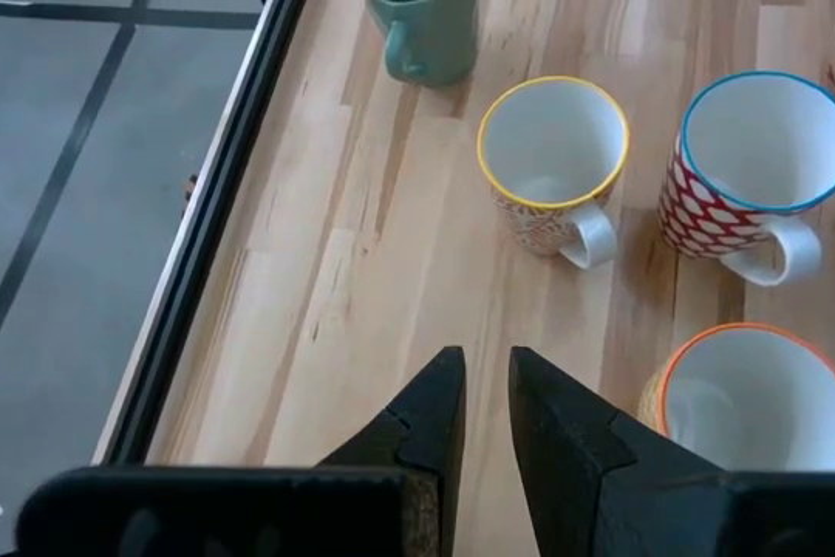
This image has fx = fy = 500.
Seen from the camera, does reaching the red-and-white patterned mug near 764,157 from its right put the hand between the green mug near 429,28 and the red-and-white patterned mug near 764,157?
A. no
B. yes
A. no
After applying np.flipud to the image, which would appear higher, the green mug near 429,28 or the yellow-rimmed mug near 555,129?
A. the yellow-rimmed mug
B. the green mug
A. the yellow-rimmed mug
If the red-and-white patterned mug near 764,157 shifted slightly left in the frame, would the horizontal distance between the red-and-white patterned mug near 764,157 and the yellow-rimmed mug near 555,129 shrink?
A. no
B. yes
B. yes
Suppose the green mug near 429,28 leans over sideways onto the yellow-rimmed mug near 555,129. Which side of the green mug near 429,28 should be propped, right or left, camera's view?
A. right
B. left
A. right
